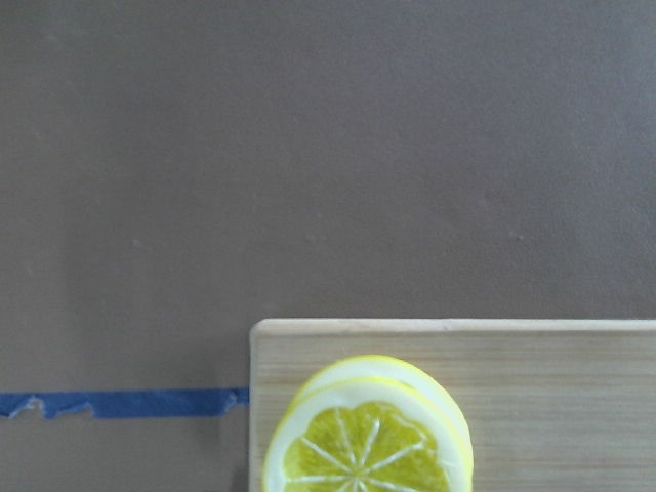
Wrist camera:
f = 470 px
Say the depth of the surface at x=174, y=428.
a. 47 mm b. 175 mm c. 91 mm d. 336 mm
b.
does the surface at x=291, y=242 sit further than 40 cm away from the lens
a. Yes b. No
b.
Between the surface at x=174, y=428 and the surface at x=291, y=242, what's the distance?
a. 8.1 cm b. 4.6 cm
a.
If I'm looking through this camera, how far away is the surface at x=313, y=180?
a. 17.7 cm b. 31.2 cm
a.
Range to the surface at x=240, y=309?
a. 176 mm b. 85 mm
a.
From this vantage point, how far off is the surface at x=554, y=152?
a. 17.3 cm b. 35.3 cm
a.
